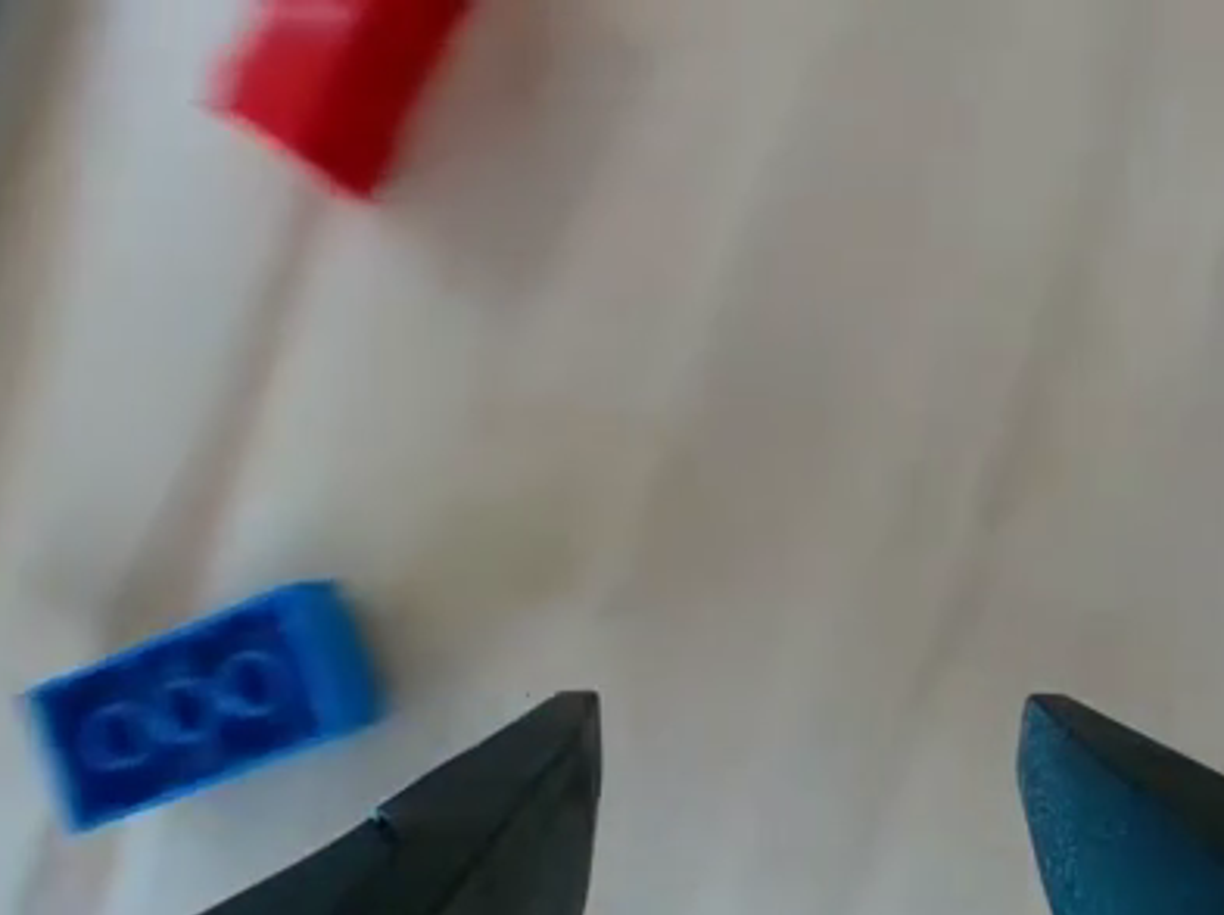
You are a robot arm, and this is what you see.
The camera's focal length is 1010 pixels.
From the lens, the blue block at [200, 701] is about 20.5 cm away.
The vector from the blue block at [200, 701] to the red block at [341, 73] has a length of 12.7 cm.
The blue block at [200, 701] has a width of 3.2 cm.
